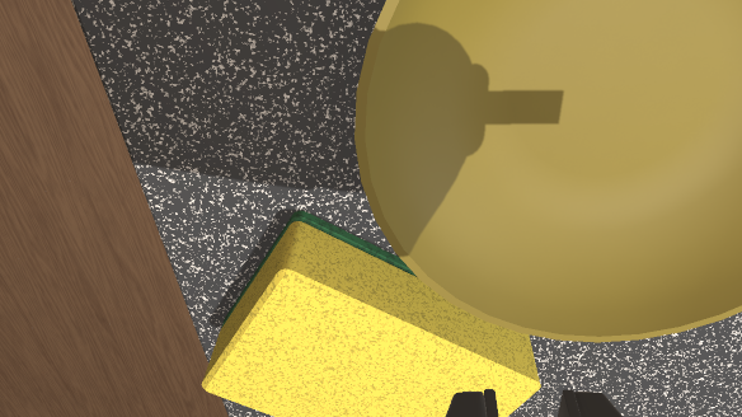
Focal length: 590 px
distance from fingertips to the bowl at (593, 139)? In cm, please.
12.3 cm.

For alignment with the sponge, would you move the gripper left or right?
Left.

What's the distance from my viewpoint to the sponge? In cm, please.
21.5 cm.

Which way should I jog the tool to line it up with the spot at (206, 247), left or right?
Left.

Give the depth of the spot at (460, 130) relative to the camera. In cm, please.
20.2 cm.

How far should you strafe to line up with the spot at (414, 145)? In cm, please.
Left 2.0 cm.

